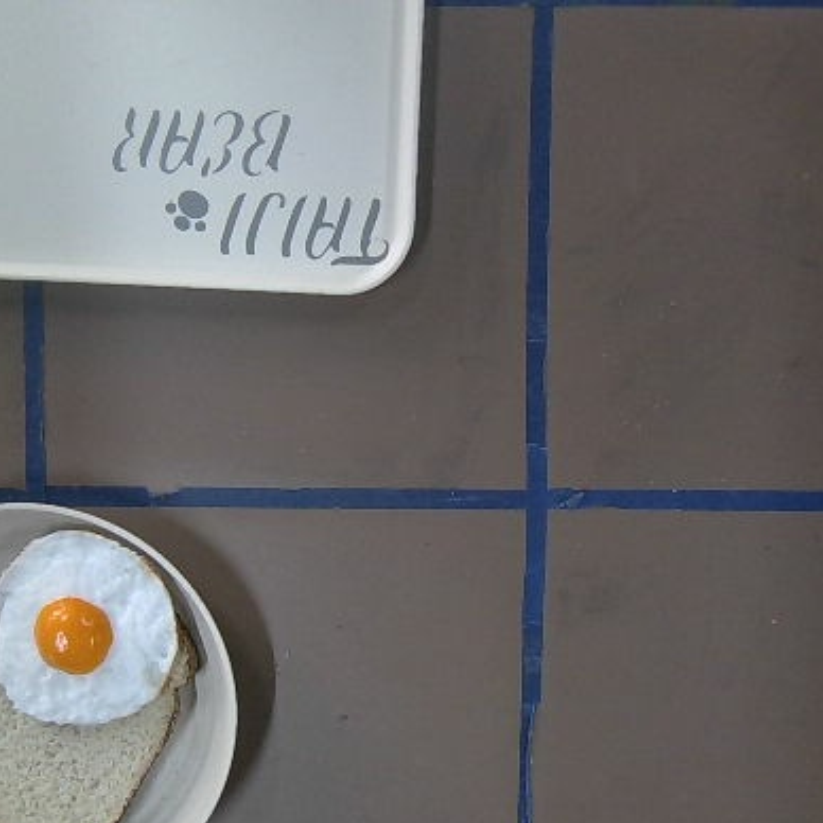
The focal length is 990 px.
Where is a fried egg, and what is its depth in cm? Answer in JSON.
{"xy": [81, 626], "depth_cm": 45.4}
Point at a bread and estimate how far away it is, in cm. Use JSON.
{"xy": [54, 785], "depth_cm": 47.4}
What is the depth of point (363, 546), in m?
0.483
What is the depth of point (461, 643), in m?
0.486
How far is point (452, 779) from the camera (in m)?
0.491
